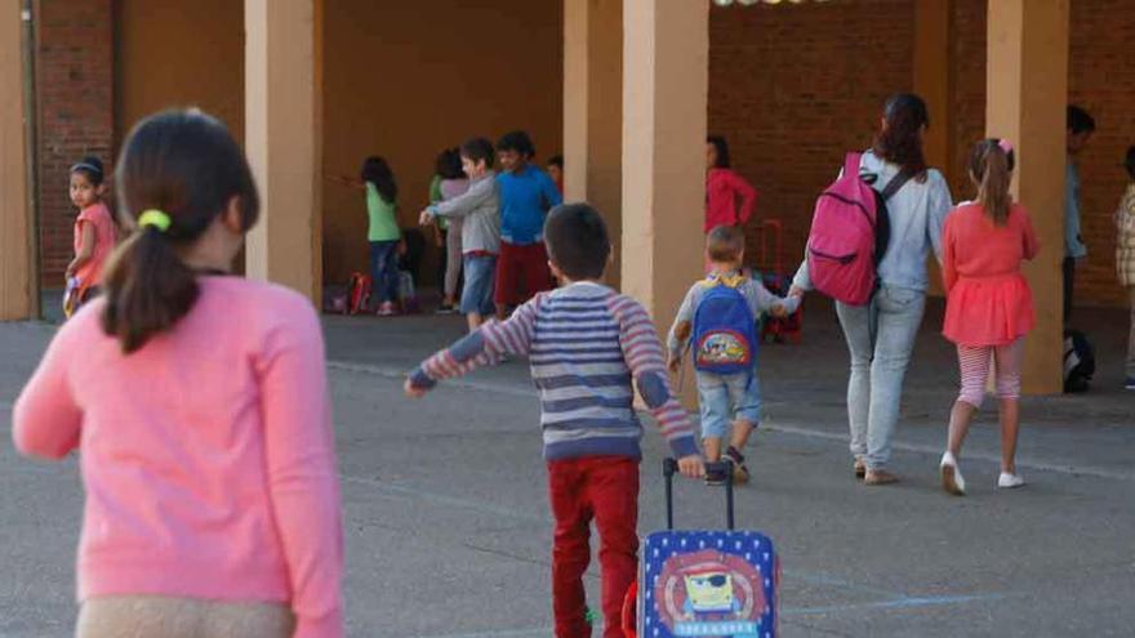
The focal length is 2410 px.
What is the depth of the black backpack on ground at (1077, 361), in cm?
1486.7
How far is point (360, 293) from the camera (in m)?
21.719
